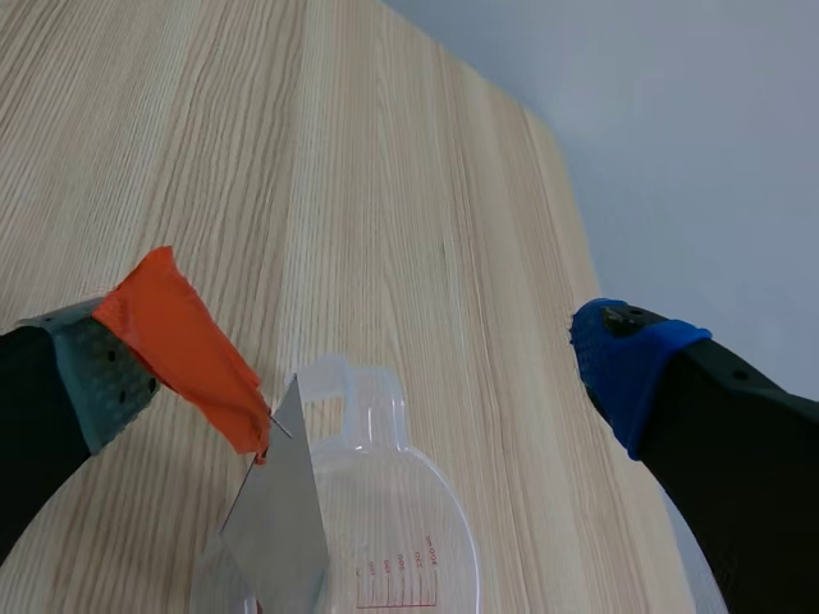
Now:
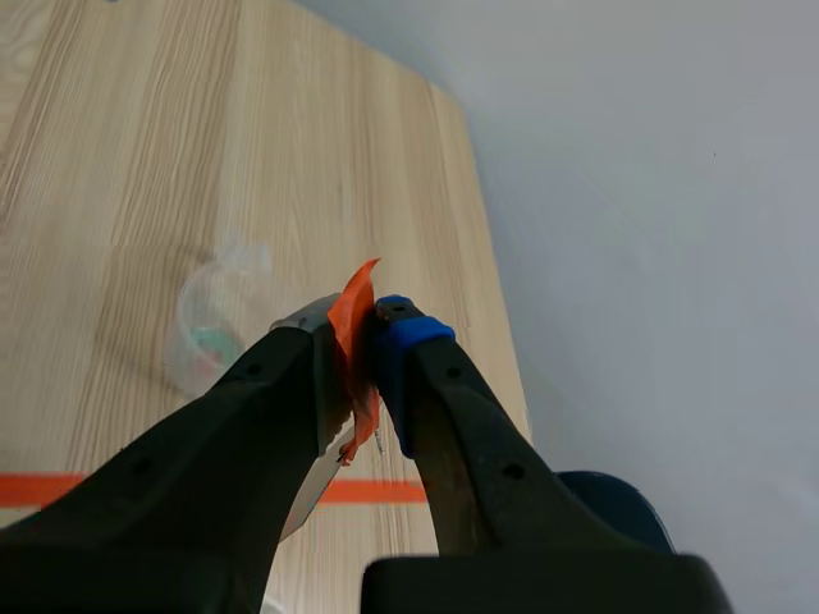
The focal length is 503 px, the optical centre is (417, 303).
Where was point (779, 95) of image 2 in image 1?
out of view
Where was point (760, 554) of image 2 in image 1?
out of view
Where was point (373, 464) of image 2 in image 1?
out of view
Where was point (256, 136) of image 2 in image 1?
[333, 168]
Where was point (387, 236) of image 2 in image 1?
[502, 316]
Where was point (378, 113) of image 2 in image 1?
[474, 142]
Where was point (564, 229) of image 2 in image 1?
[669, 294]
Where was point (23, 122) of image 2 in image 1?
out of view
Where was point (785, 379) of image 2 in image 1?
out of view
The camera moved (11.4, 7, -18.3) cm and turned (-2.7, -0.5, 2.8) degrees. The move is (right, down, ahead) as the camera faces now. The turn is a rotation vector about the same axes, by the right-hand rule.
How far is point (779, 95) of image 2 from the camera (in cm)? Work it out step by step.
Same point in image 1: out of view, so can't triangulate
Estimated depth ≈ 68.9 cm
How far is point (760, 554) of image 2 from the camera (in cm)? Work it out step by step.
Same point in image 1: out of view, so can't triangulate
Estimated depth ≈ 125.7 cm
